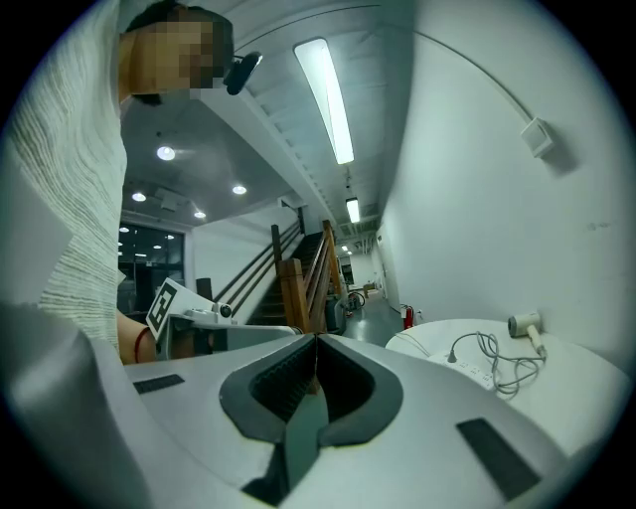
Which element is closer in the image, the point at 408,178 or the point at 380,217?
the point at 408,178

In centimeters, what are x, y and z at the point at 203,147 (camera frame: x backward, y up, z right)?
(-133.9, 136.8, -143.1)

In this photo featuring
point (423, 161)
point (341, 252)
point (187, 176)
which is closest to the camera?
point (423, 161)

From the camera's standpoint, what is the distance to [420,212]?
121.7 cm

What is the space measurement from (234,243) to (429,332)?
9.403 ft

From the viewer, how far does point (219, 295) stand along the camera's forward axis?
1955 millimetres

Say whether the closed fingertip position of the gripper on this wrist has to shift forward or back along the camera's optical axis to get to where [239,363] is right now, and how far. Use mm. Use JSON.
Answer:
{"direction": "back", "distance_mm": 47}

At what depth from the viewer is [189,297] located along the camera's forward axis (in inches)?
5.67

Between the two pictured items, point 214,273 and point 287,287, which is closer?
point 287,287

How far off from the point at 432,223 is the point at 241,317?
2.802m

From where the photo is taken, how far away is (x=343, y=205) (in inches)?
126.71

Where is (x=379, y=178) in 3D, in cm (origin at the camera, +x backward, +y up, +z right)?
(-236.0, 139.5, 107.4)

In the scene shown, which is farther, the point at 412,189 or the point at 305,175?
the point at 305,175

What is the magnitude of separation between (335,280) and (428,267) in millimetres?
2017

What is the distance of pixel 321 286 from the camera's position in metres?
2.203

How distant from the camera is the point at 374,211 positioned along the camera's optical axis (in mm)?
3511

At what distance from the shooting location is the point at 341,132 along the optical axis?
1027 mm

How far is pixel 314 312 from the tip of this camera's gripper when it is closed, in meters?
1.757

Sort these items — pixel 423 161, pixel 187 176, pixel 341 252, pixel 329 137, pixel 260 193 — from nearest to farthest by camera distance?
pixel 423 161, pixel 329 137, pixel 187 176, pixel 260 193, pixel 341 252

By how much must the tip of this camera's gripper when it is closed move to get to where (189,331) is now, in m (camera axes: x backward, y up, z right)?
(-0.009, -0.023, -0.125)

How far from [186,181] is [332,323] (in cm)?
323.1

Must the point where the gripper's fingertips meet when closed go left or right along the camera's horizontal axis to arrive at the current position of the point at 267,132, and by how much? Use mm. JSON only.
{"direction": "left", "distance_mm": 433}

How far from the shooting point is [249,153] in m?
1.721

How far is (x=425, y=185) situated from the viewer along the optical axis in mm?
983

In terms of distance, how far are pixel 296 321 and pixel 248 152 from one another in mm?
2175

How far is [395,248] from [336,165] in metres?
1.734

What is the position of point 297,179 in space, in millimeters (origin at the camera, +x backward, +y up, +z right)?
(-1816, 1019, -268)
